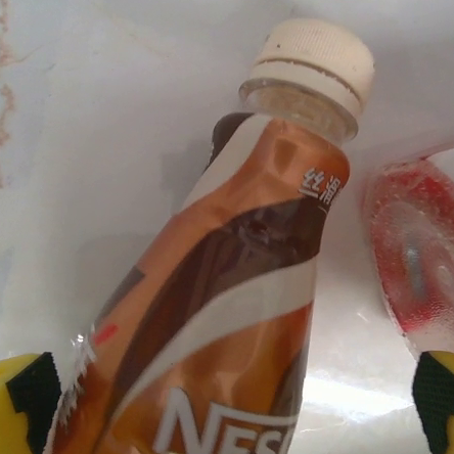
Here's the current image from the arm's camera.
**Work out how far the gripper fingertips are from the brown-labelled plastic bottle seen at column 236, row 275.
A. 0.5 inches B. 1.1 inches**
B

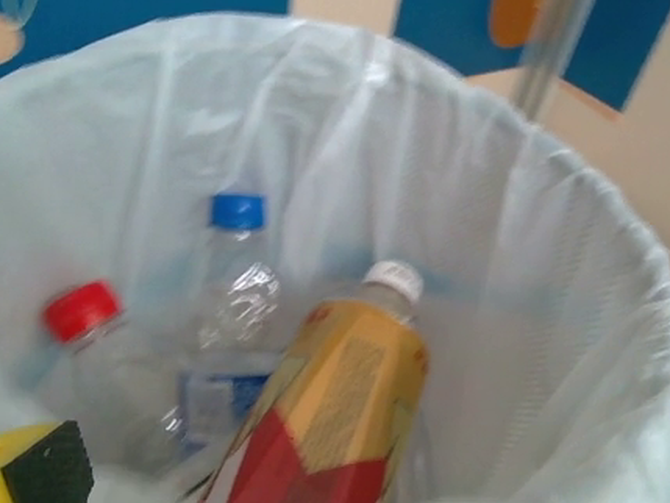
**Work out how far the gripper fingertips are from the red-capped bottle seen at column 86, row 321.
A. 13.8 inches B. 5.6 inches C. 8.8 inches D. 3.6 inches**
C

